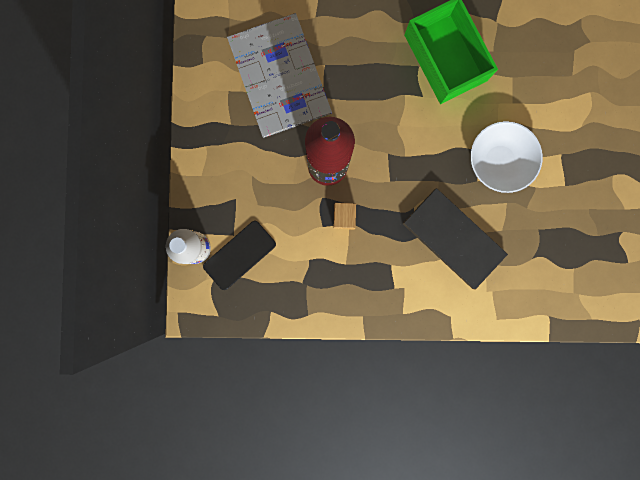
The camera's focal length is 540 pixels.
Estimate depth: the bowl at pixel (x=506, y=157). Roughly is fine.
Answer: Approx. 118cm
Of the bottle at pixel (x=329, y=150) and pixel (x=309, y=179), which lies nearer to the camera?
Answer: The bottle at pixel (x=329, y=150)
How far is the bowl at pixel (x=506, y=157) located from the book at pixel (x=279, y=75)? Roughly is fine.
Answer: Approx. 53cm
